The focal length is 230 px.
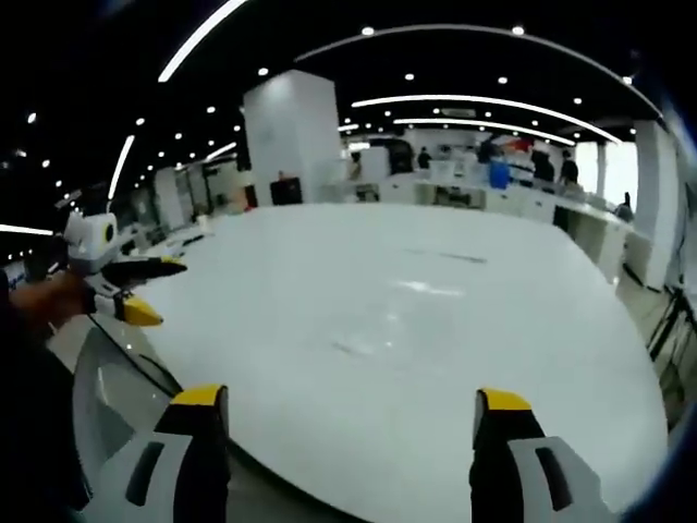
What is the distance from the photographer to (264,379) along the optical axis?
0.905 ft

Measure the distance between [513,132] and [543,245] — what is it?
6014 mm

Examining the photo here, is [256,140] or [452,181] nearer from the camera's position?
[452,181]

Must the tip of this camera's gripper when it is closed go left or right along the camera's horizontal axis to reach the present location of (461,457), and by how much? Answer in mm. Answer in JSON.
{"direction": "right", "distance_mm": 101}

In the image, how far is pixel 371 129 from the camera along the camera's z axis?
474.9 centimetres

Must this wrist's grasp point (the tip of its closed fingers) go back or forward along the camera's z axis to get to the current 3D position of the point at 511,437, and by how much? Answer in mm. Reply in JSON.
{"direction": "back", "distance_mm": 71}

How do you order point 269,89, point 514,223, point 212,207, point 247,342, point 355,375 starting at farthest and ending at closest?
point 212,207
point 269,89
point 514,223
point 247,342
point 355,375

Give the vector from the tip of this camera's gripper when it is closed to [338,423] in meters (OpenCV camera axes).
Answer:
(-0.025, 0.109, 0.090)

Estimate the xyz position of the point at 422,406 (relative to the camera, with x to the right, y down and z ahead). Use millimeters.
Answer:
(83, 152, 225)

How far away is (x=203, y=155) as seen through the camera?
3.938 m

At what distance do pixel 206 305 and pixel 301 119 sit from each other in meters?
2.643

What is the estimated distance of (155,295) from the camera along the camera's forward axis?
1.671ft

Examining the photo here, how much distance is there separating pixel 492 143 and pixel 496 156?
35.7cm

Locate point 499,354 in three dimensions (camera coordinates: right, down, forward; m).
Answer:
(0.217, 0.115, 0.269)

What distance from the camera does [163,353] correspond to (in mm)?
308

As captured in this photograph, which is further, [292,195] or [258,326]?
[292,195]

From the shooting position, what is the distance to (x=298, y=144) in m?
2.338

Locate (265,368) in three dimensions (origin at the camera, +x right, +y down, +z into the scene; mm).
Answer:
(-121, 134, 294)

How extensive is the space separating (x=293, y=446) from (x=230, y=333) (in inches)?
9.54

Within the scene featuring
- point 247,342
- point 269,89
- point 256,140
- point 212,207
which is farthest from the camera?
point 212,207

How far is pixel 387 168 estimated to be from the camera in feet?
7.799

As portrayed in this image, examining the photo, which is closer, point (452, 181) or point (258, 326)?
point (258, 326)

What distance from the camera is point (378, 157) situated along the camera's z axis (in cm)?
227.5

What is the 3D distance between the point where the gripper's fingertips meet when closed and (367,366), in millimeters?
176

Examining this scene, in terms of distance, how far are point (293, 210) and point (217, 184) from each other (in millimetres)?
4560

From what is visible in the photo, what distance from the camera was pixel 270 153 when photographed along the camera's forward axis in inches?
100.22

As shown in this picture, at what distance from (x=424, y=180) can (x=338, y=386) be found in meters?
2.571
